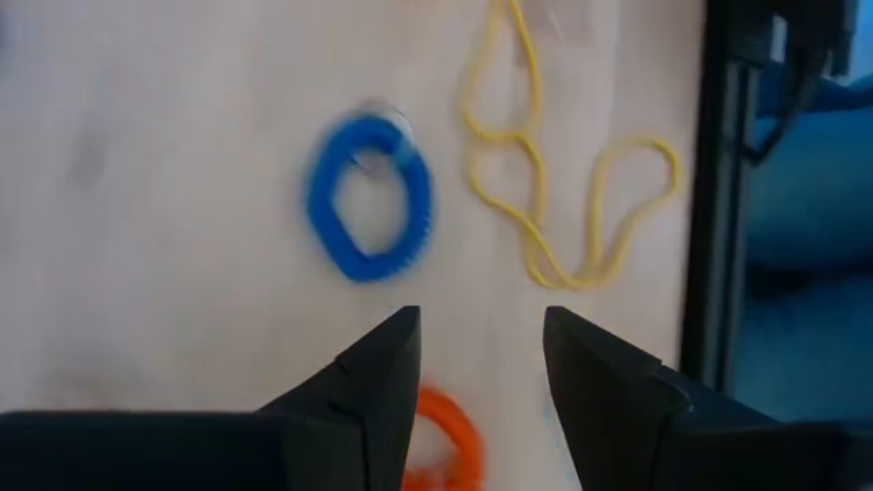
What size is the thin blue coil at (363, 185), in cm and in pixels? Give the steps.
Real span ≈ 5.3 cm
Opposite edges: (333, 132), (408, 263)
Span in pixels = √((408 - 333)² + (263 - 132)²) = 151 px
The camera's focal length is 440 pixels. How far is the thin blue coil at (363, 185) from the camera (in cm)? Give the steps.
Distance = focal length × real span / span in pixels = 440 × 5.3 / 151 = 15.4 cm
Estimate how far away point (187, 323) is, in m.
0.141
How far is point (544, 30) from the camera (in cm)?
18.2
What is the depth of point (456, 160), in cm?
16.9
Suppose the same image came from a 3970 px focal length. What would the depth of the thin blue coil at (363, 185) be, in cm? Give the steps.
Distance = focal length × real span / span in pixels = 3970 × 5.3 / 151 = 139.3 cm
